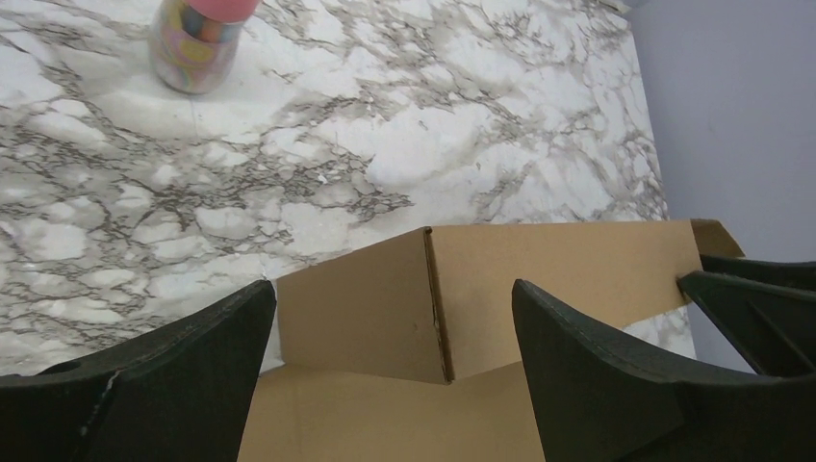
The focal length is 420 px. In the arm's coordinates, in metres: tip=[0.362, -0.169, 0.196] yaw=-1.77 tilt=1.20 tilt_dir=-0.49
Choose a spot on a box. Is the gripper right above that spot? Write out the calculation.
Box: pixel (392, 336)
Where the gripper would land: (246, 311)
Error right in the picture ≈ 0.023 m
Error up in the picture ≈ -0.017 m
Picture right, in the arm's axes = (cos(yaw), sin(yaw)) = (cos(-1.77), sin(-1.77)) = (-0.198, -0.980)
Picture up, in the arm's axes = (-sin(yaw), cos(yaw)) = (0.980, -0.198)
Move = error right * picture right + error up * picture up = 0.023 * (-0.198, -0.980) + (-0.017) * (0.980, -0.198) = (-0.021, -0.019) m
Target = tip + move = (0.362, -0.169) + (-0.021, -0.019) = (0.341, -0.188) m
Distance to move = sqrt((-0.021)^2 + (-0.019)^2) = 0.028 m
Lined up (within 0.02 m)? 0.028 >= 0.02, so no
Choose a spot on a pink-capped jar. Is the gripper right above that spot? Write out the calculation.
Pink-capped jar: pixel (196, 24)
Where the gripper would land: (246, 311)
Error right in the picture ≈ -0.063 m
Error up in the picture ≈ 0.144 m
Picture right, in the arm's axes = (cos(yaw), sin(yaw)) = (cos(-1.77), sin(-1.77)) = (-0.198, -0.980)
Picture up, in the arm's axes = (-sin(yaw), cos(yaw)) = (0.980, -0.198)
Move = error right * picture right + error up * picture up = -0.063 * (-0.198, -0.980) + 0.144 * (0.980, -0.198) = (0.154, 0.033) m
Target = tip + move = (0.362, -0.169) + (0.154, 0.033) = (0.516, -0.136) m
Distance to move = sqrt(0.154^2 + 0.033^2) = 0.157 m
Lined up (within 0.02 m)? 0.157 >= 0.02, so no
